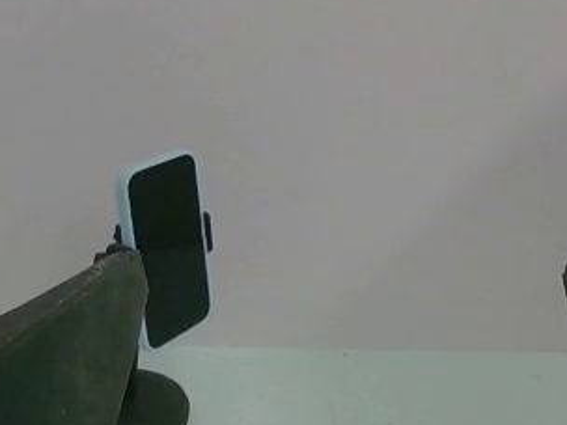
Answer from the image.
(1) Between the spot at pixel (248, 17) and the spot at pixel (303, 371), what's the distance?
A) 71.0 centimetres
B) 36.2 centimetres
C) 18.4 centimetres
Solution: B) 36.2 centimetres
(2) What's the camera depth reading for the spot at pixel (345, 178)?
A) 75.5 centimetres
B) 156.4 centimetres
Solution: A) 75.5 centimetres
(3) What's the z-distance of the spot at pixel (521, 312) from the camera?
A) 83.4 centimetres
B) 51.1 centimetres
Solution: A) 83.4 centimetres
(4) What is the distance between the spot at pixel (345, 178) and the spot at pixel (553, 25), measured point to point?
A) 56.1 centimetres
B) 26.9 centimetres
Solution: B) 26.9 centimetres
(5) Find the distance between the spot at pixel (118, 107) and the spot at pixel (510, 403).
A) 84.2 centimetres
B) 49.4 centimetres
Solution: B) 49.4 centimetres
